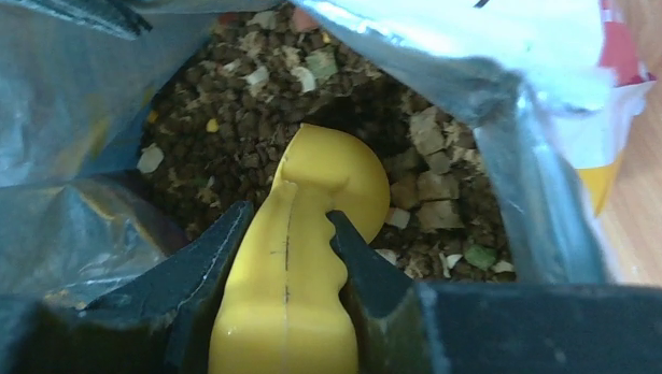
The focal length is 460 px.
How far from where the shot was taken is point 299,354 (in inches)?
2.66

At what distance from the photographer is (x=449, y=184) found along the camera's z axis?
23.6 cm

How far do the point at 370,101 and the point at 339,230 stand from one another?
140 millimetres

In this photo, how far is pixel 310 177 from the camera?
0.170 meters

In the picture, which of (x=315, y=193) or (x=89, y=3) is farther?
(x=315, y=193)

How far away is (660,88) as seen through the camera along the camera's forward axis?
273mm

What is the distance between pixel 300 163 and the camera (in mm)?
174

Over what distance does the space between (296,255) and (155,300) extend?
28 millimetres

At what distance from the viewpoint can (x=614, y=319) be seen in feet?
0.111

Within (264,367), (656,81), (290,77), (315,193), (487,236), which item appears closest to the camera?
(264,367)

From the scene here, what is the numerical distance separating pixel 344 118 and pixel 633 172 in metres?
0.180

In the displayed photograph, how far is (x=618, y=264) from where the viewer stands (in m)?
0.297

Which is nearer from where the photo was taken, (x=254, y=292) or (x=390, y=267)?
(x=254, y=292)

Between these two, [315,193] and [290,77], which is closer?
[315,193]

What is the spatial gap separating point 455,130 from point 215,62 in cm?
13.9

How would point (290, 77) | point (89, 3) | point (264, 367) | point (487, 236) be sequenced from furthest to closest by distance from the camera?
point (290, 77) > point (487, 236) > point (89, 3) > point (264, 367)

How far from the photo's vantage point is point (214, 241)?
109mm

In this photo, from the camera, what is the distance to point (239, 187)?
0.271 m

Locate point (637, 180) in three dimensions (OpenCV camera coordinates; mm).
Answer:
(184, -5, 285)

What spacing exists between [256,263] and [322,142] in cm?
10.6

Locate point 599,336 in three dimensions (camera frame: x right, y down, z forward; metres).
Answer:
(0.018, 0.010, 0.033)

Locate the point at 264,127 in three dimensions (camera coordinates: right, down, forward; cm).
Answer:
(-3.9, -3.5, 26.3)

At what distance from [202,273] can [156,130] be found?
0.206 meters
